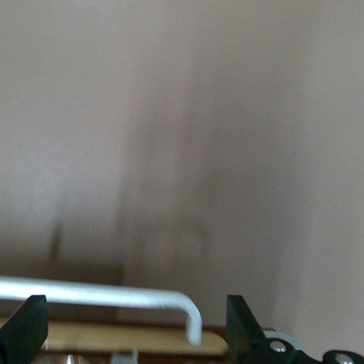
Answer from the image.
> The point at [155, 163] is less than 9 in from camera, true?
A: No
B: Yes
A: No
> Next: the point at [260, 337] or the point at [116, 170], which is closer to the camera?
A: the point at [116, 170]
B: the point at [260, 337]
B: the point at [260, 337]
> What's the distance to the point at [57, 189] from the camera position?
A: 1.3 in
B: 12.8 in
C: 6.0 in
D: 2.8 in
B: 12.8 in
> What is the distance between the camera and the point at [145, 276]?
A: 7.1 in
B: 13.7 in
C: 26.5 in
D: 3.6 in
B: 13.7 in
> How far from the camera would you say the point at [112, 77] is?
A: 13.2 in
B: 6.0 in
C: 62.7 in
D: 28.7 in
A: 13.2 in
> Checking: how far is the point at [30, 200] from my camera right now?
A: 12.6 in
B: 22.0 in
A: 12.6 in
